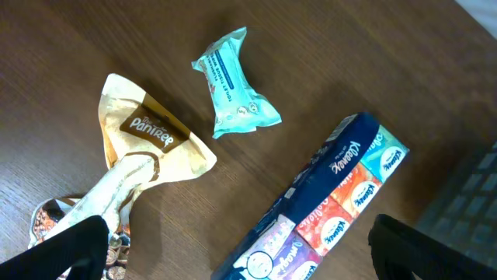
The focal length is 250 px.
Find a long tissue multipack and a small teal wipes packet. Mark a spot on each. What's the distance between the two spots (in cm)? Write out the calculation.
Long tissue multipack: pixel (303, 225), depth ≈ 26.8 cm
Small teal wipes packet: pixel (244, 109), depth ≈ 28.2 cm
Difference across the image ≈ 14.1 cm
Depth difference = 28.2 - 26.8 = 1.4 cm
Distance = sqrt(difference across the image^2 + depth difference^2) = sqrt(14.1^2 + 1.4^2) = 14.2 cm
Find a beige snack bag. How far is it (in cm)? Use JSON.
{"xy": [158, 155], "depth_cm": 27.1}
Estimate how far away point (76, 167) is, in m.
0.295
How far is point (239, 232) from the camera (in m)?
0.315
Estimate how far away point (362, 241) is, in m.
0.336
